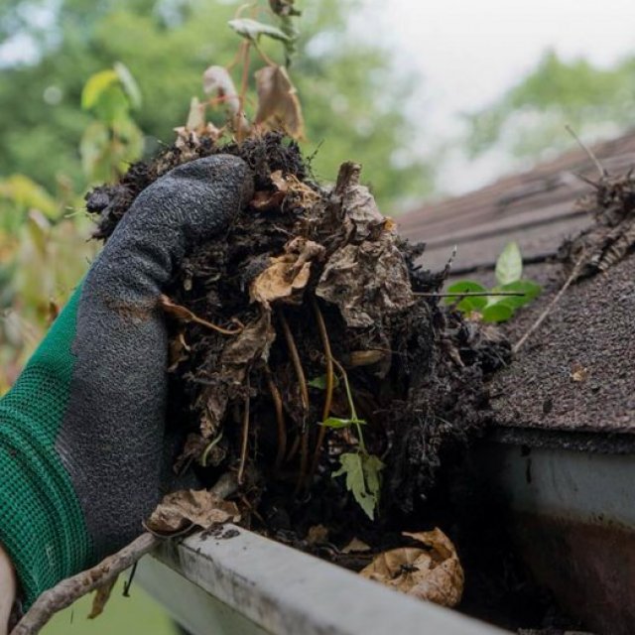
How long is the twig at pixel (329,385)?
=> 8.4 cm
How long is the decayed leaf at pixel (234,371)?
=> 6.2 cm
